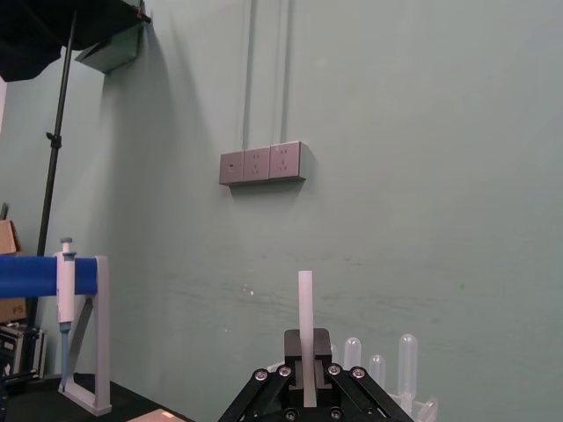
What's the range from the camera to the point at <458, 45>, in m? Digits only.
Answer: 0.680
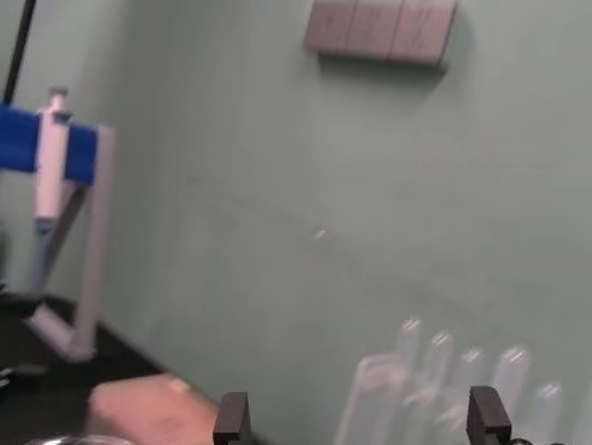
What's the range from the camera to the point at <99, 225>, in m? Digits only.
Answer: 0.668
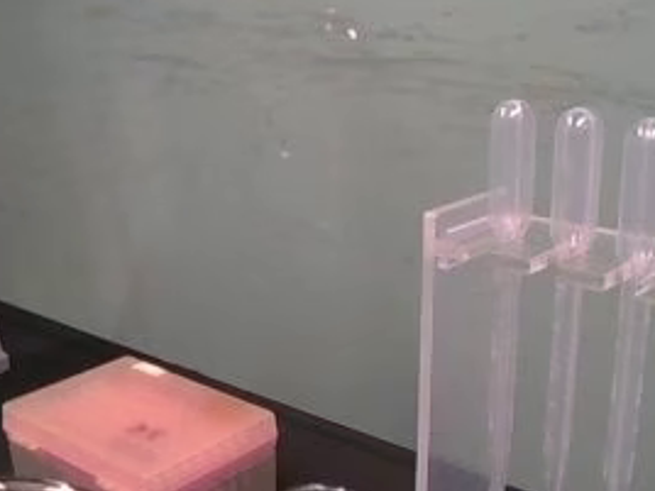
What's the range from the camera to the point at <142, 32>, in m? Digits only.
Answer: 1.001
